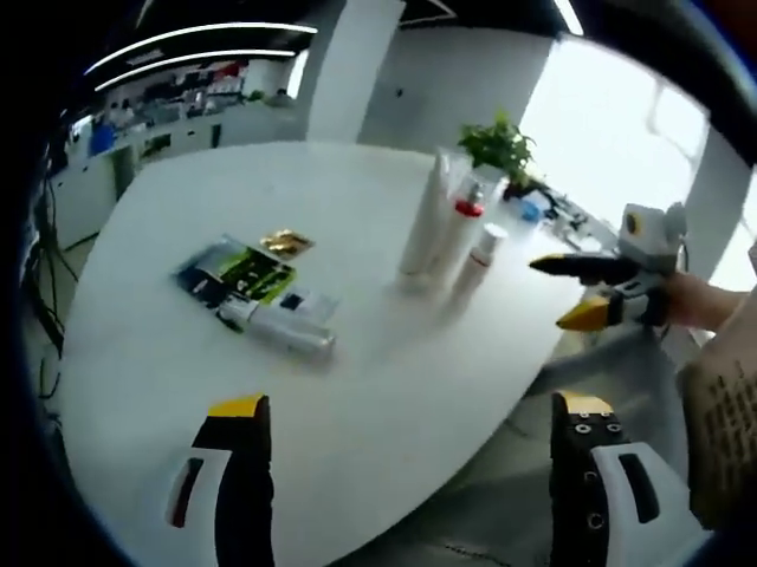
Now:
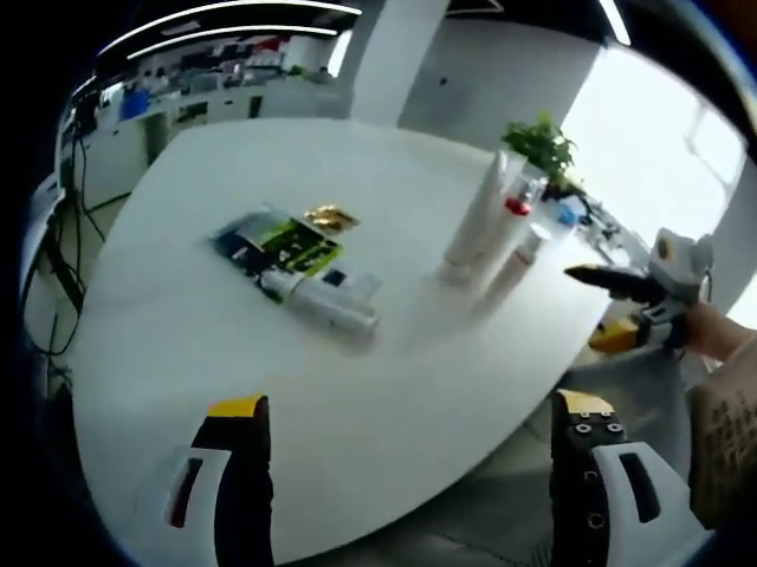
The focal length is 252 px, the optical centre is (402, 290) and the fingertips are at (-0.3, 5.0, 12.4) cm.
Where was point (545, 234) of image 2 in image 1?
[501, 232]
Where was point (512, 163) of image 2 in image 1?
[456, 164]
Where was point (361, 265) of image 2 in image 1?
[317, 286]
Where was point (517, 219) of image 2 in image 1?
[469, 220]
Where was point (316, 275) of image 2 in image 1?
[273, 301]
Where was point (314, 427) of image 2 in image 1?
[282, 452]
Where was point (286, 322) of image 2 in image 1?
[247, 350]
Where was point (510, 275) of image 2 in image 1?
[469, 279]
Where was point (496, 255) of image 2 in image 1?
[452, 260]
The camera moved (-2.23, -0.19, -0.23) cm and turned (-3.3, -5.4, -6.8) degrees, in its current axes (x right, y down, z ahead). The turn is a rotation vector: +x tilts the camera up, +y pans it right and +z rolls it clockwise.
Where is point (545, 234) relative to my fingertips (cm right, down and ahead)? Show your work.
In image 1: (501, 232)
Lens distortion: too large to triangulate
Depth by eye ~ 26.2 cm
Right of the camera ~ 17.3 cm
Down from the camera ~ -6.8 cm
Offset = (right, down, depth) - fingertips = (17.3, -6.8, 26.2) - (-0.3, 5.0, 12.4) = (17.6, -11.8, 13.8) cm
Between the fingers? no
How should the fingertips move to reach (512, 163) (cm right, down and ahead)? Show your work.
In image 1: (456, 164)
Lens distortion: too large to triangulate
Depth by eye ~ 22.3 cm
Right of the camera ~ 11.7 cm
Down from the camera ~ -13.5 cm
Offset = (right, down, depth) - fingertips = (11.7, -13.5, 22.3) - (-0.3, 5.0, 12.4) = (12.0, -18.5, 9.9) cm
Between the fingers? no
